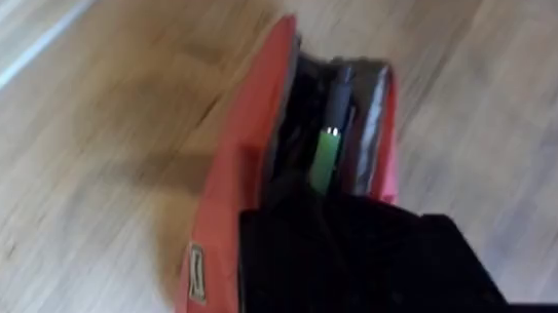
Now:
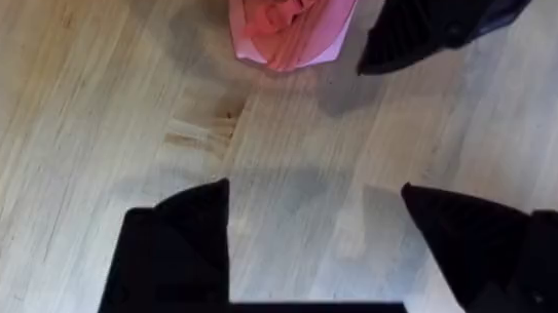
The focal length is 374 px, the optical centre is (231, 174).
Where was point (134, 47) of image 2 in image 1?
[73, 298]
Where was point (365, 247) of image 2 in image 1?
out of view
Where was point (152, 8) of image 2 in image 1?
[102, 258]
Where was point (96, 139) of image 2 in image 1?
out of view
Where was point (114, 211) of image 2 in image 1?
out of view
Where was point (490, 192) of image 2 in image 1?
out of view
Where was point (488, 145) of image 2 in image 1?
out of view
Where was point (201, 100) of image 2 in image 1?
out of view
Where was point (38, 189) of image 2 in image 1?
out of view
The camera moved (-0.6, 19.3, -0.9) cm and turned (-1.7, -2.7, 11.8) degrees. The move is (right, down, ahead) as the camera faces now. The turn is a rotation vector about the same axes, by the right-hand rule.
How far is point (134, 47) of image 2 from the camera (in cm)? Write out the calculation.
In image 1: (73, 298)
Lens distortion: small
Without the rotation = (73, 298) rotated by (1.7, 2.7, -11.8) degrees = (121, 311)
Disparity in y = 311 - 47 = 264 px
Pixels from centre = 311 - 174 = 137 px
Depth = (focal length * move down - pixels from centre * move ahead) / disparity = (374 * 19.3 - 137 * (-0.9)) / 264 = (7218.2 - (-123.3)) / 264 = 7341.5 / 264 = 27.8 cm
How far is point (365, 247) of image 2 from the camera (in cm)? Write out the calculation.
In image 1: out of view, so can't triangulate
Depth by eye ≈ 26.3 cm
